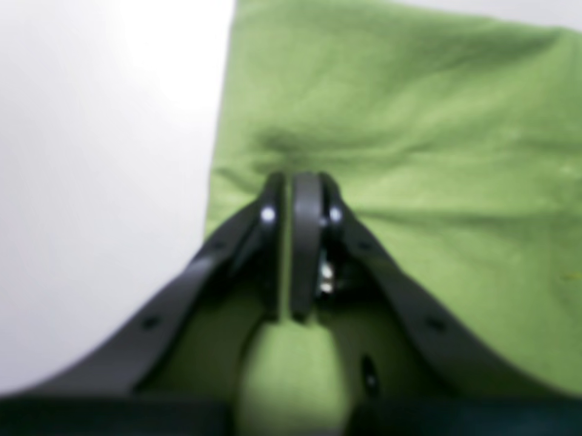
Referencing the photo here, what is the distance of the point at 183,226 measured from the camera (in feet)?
0.36

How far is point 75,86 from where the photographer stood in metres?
0.10

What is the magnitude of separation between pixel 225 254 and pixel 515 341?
12.0 cm

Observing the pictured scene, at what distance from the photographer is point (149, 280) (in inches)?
4.36

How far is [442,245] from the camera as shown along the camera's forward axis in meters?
0.13

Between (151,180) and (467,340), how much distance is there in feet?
0.32

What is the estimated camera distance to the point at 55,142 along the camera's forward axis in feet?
0.34

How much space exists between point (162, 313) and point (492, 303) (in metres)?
0.12

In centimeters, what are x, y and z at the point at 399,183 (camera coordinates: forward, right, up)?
(12.5, 4.1, 1.3)

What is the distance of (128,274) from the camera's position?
0.360 feet

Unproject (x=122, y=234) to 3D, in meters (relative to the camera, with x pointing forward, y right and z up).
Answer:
(0.109, -0.055, -0.006)

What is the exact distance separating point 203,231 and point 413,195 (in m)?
0.08

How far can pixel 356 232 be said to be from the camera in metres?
0.09

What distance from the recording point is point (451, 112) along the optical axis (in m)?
0.13

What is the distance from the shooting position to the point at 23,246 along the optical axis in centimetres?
10.7

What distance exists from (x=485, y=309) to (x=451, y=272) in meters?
0.02

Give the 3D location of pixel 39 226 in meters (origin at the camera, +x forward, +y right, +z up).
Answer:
(0.107, -0.081, -0.003)

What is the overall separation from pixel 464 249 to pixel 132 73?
0.13 meters
